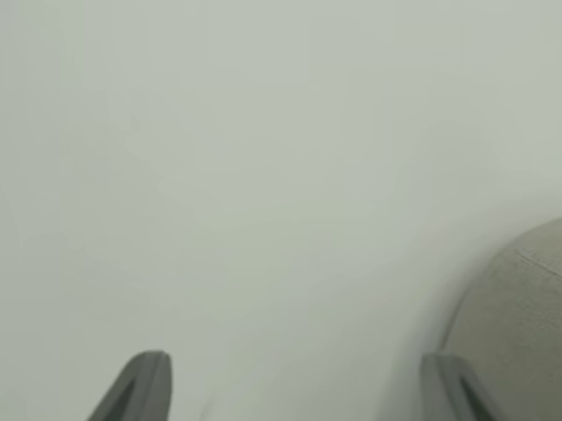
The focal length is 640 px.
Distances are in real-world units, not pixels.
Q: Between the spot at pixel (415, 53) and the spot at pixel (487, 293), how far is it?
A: 23.6 centimeters
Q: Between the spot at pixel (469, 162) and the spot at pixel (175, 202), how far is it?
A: 29.9 centimeters
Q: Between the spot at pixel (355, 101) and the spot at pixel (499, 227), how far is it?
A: 25.0 centimeters
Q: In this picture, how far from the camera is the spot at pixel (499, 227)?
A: 67.8 centimeters
